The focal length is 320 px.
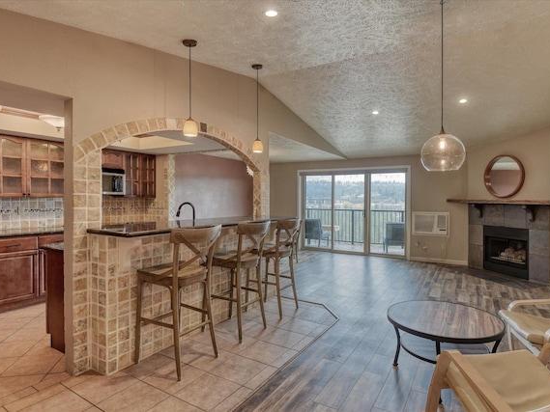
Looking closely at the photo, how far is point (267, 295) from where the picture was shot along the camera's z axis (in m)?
4.20

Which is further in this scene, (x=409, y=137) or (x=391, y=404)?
(x=409, y=137)

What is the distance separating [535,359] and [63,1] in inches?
141

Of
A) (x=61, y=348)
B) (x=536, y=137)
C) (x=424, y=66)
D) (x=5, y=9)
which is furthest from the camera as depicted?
(x=536, y=137)

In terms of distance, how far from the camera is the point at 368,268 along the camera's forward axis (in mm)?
6047

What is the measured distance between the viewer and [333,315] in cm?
365

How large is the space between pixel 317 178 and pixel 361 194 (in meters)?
1.18

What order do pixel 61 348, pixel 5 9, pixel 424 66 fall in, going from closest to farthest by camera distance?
pixel 5 9 → pixel 61 348 → pixel 424 66

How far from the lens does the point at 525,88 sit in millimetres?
3730

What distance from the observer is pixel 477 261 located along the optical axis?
613 centimetres

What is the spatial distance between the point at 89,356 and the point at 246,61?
9.96ft

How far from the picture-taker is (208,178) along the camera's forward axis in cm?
706

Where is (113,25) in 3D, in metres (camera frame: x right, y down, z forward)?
(-1.19, -1.34, 2.43)

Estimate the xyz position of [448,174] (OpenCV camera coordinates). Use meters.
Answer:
(3.52, -0.65, 6.46)

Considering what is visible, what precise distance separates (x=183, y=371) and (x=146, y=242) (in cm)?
107

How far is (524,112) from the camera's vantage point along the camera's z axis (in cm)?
441

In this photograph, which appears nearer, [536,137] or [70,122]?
[70,122]

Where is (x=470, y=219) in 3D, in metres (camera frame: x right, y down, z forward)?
(3.88, 0.27, 6.28)

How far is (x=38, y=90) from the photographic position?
225 cm

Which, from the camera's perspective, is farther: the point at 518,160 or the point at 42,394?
the point at 518,160

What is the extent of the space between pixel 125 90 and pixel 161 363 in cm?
228

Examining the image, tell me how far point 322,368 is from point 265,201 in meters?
2.33

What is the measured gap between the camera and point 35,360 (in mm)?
2727
